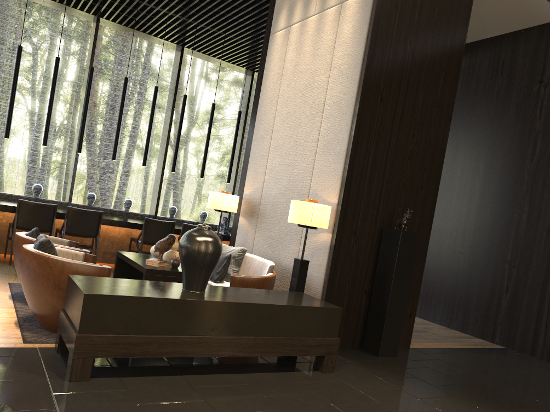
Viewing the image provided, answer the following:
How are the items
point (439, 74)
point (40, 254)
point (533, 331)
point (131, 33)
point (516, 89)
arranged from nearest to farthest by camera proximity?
1. point (40, 254)
2. point (439, 74)
3. point (533, 331)
4. point (516, 89)
5. point (131, 33)

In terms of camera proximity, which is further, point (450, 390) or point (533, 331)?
point (533, 331)

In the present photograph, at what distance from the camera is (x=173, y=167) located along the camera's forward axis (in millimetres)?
7909

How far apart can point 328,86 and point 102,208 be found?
522 centimetres

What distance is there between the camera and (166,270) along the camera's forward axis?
13.8 feet

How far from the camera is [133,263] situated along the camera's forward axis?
445 cm

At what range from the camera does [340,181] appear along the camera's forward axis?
15.0 feet

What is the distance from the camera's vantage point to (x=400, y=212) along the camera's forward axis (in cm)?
487

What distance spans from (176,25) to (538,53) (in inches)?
216

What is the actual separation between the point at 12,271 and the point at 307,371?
3900 mm

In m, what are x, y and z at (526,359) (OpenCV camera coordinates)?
(2.92, 1.78, 5.51)

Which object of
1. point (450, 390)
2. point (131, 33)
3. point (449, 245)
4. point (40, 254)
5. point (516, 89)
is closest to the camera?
point (40, 254)

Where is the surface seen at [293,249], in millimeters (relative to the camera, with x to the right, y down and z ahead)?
(192, 459, 5054)

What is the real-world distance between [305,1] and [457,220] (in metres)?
3.66

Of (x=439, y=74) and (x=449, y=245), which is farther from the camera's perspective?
(x=449, y=245)

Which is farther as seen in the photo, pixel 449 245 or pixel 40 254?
pixel 449 245

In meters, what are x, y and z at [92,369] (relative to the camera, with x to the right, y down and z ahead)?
(-1.14, 1.02, 2.97)

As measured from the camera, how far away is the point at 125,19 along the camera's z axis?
828 cm

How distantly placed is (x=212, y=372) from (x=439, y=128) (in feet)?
11.1

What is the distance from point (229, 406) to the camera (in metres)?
2.76

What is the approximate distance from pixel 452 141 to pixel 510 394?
13.9 feet

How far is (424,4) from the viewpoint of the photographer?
483 centimetres

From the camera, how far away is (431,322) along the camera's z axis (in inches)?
277
